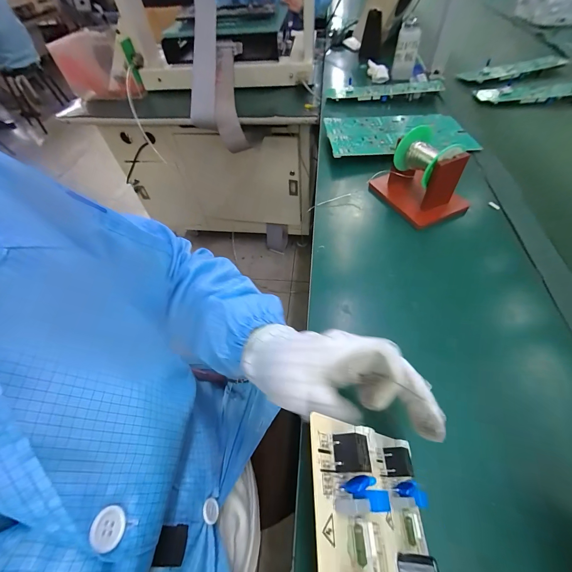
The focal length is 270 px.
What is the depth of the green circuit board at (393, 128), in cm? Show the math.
Endpoints: (328, 140), (468, 133)
True span ≈ 29.9 cm
Span in pixels = sqrt((468 - 328)^2 + (140 - 133)^2) = 140 px
Depth = focal length * true span / span in pixels = 270 * 29.9 / 140 = 57.7 cm
